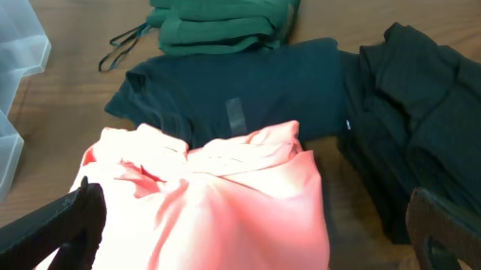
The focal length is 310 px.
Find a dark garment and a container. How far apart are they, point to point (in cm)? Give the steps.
Dark garment: at (211, 98), depth ≈ 26.1 cm
Container: at (2, 42), depth ≈ 32.4 cm
Gap across the image ≈ 23.9 cm
Depth gap = 32.4 − 26.1 = 6.3 cm
Straight-line distance = √(gap across the image² + depth gap²) = √(23.9² + 6.3²) = 24.7 cm
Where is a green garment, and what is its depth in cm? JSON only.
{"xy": [230, 17], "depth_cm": 30.0}
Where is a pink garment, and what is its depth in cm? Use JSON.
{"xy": [214, 207], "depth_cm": 19.2}
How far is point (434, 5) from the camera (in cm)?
40.8
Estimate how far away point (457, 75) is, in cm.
23.5
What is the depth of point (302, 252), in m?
0.17
